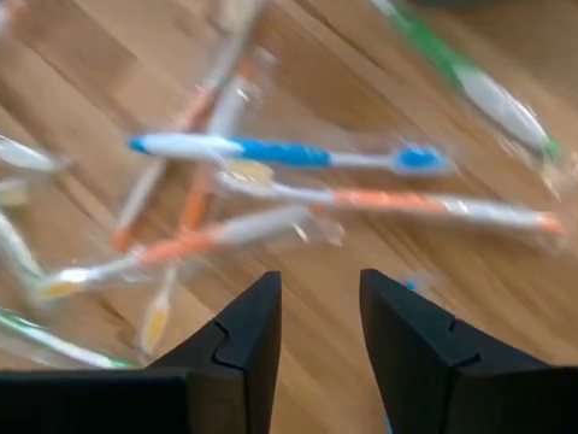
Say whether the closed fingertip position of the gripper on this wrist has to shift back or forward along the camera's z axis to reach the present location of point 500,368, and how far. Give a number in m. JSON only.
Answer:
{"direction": "back", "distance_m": 0.053}

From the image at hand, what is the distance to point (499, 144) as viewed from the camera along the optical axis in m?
0.215

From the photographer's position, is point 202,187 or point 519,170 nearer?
point 519,170

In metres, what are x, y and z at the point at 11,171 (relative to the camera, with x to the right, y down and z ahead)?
(-0.183, -0.030, 0.256)

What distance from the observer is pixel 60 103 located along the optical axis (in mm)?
262

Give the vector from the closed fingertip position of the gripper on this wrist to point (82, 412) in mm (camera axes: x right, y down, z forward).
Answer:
(-30, -1, -74)

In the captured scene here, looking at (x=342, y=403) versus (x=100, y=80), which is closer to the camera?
(x=342, y=403)

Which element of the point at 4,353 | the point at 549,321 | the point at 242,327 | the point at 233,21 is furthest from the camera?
the point at 4,353

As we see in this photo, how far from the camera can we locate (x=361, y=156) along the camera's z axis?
22.5 cm

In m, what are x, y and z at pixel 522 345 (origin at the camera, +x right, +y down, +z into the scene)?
(0.128, 0.071, 0.213)

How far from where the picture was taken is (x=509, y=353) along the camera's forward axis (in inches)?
2.39

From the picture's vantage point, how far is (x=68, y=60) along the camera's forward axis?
261 mm

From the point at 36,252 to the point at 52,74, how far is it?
0.399ft

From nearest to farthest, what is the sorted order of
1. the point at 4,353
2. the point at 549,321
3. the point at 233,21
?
the point at 549,321 < the point at 233,21 < the point at 4,353

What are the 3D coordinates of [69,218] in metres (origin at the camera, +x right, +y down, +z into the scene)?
(-0.147, 0.001, 0.260)

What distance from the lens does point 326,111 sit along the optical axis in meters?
0.231

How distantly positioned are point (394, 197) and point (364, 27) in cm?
10.1

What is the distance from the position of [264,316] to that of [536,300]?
19.7cm

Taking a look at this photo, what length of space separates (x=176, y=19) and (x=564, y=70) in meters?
0.229

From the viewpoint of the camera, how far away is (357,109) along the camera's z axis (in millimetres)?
228

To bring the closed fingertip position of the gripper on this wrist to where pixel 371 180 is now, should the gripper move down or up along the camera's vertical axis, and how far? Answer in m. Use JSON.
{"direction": "up", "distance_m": 0.040}

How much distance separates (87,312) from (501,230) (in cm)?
26.1

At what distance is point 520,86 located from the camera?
21.3 centimetres

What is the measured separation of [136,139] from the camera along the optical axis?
0.795 ft

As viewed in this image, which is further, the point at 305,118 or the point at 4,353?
the point at 4,353

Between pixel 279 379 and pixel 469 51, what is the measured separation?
219 millimetres

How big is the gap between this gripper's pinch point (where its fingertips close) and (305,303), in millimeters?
128
